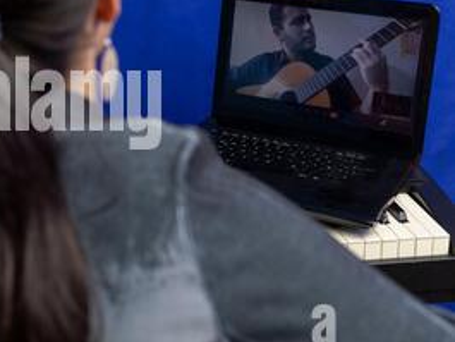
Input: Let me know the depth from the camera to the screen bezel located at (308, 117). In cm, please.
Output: 249.4 cm
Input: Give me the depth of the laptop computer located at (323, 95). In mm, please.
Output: 2471 mm
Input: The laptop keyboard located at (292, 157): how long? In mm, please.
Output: 284 mm
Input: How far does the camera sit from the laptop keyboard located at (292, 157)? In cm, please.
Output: 246.1 cm
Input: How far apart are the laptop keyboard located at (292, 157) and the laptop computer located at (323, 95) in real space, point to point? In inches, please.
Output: 4.7 in
